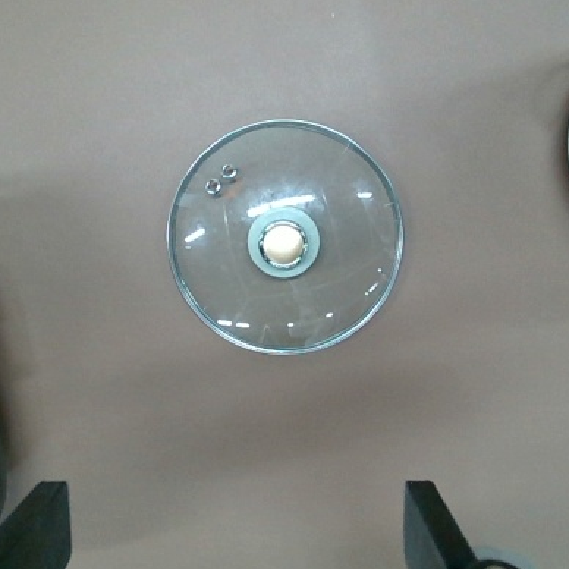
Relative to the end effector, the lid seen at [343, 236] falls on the right.
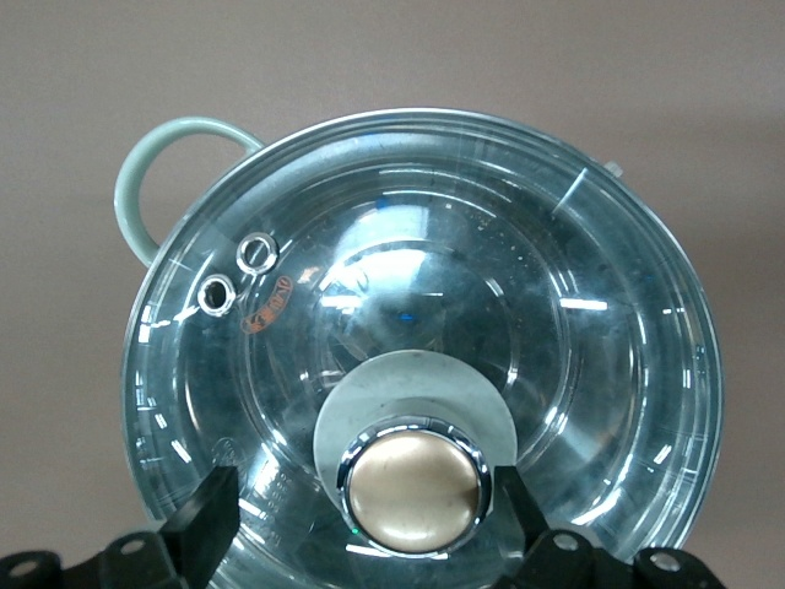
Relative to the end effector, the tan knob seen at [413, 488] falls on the right.
